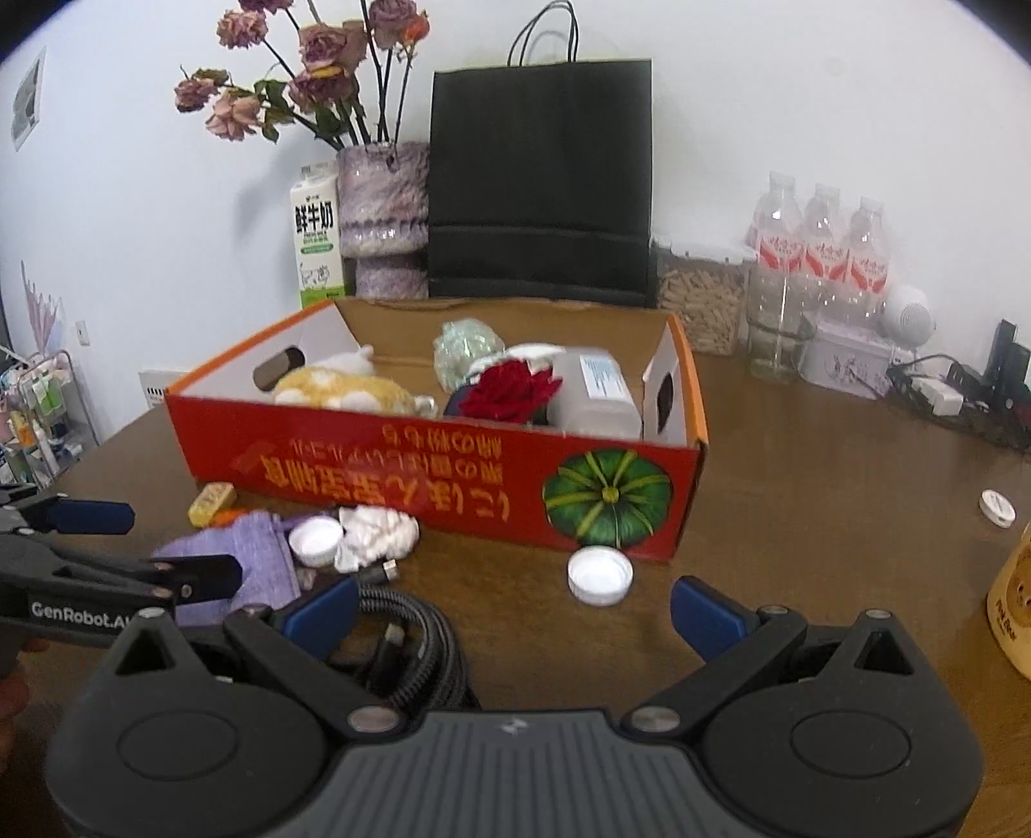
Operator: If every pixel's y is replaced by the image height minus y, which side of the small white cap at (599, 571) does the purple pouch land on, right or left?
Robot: Left.
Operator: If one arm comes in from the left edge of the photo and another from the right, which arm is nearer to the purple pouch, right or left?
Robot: Left.
